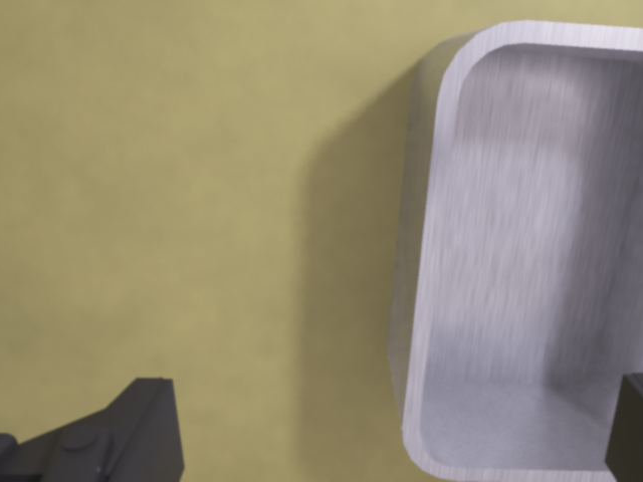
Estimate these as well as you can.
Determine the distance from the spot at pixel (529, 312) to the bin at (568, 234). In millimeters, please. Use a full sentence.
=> Taking depth into account, the spot at pixel (529, 312) and the bin at (568, 234) are 54mm apart.
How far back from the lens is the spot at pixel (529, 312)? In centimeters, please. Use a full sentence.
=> The camera is separated from the spot at pixel (529, 312) by 31.5cm.
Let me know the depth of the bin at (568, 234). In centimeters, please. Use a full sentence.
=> From the viewpoint of this photo, the bin at (568, 234) is 29.9cm away.
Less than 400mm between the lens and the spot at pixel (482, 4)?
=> yes
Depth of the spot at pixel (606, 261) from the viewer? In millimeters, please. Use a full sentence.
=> Along the camera's viewing axis, the spot at pixel (606, 261) is 303mm out.
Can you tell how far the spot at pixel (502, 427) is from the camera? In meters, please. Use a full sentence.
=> The camera is separated from the spot at pixel (502, 427) by 0.289m.
